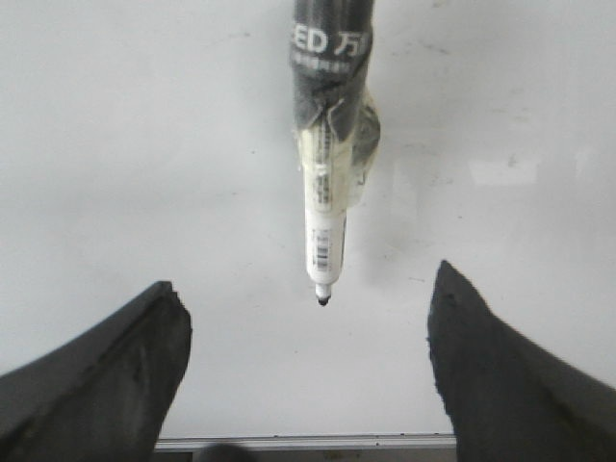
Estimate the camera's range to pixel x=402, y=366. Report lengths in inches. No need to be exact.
~11 inches

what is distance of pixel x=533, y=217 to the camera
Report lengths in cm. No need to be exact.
~19 centimetres

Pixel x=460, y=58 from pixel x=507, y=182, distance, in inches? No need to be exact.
~2 inches

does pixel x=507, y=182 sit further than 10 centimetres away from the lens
Yep

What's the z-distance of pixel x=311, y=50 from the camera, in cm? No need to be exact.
~12 centimetres

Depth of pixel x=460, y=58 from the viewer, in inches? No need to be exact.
~6 inches

